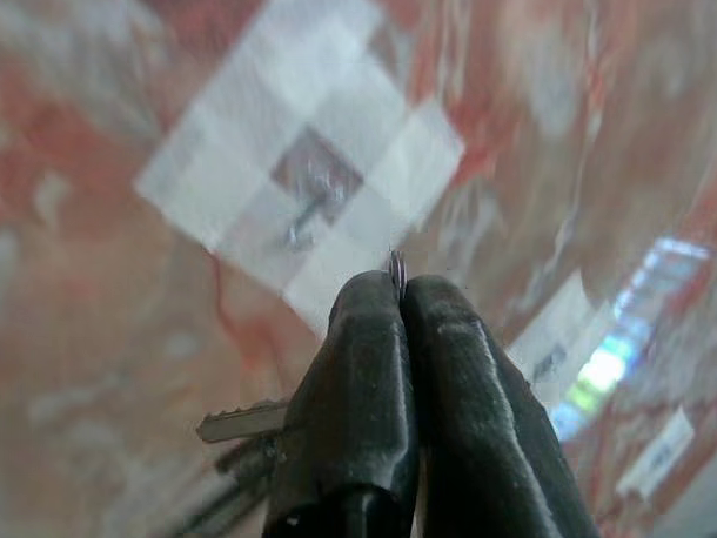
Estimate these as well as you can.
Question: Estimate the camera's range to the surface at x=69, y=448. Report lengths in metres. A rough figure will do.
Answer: I'd estimate 0.18 metres.

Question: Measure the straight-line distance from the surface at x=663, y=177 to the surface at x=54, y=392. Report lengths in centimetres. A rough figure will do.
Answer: Estimated: 35 centimetres.

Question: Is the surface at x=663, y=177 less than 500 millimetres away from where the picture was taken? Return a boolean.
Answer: True

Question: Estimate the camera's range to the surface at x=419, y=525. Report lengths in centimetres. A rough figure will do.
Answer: Around 6 centimetres.

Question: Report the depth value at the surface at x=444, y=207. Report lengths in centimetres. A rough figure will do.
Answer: That's 23 centimetres.

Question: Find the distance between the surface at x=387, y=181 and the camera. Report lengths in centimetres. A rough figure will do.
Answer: Depth: 20 centimetres.

